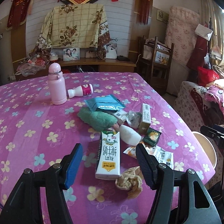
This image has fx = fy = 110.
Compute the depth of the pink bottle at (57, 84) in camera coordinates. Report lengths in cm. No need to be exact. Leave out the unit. 35
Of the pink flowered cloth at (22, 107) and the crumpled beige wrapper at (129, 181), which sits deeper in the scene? pink flowered cloth
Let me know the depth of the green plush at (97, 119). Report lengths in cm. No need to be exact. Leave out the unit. 29
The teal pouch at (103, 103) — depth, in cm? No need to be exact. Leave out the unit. 33
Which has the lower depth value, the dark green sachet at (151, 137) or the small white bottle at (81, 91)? dark green sachet
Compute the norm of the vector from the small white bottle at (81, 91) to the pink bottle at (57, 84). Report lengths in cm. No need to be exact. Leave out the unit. 11
